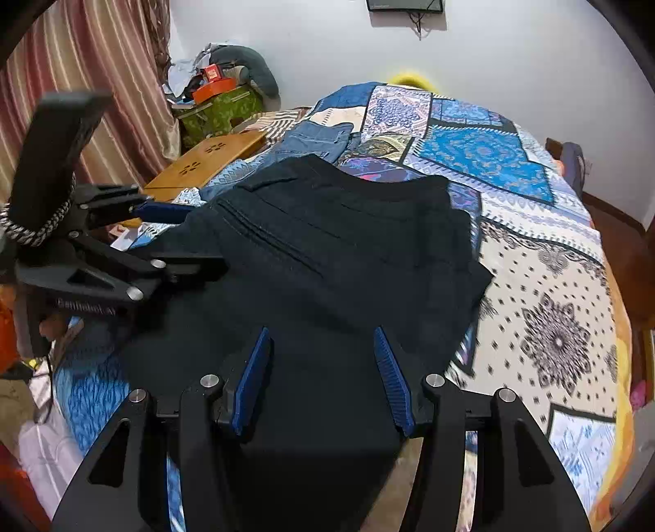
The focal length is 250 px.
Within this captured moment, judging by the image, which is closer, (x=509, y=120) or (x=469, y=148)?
(x=469, y=148)

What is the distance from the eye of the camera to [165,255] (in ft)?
0.428

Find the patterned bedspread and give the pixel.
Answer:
(544, 294)

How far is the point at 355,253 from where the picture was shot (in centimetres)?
15.2

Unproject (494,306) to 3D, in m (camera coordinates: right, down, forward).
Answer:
(0.154, 0.031, 0.183)

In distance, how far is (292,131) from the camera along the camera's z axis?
54.7 centimetres

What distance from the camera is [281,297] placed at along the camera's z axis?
0.139 meters

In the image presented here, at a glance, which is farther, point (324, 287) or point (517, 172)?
point (517, 172)

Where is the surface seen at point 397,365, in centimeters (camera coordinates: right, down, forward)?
(2.7, 3.3, 8.2)

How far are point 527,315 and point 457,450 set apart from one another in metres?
0.210

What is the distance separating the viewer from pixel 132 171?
1177mm

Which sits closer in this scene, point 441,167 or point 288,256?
point 288,256

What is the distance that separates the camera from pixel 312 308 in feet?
0.430

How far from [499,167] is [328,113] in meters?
0.465

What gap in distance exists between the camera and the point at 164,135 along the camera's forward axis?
1287 mm

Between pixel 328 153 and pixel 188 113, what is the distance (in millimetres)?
1411

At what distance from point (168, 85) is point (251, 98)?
26.48 inches

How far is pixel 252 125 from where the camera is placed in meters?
0.929
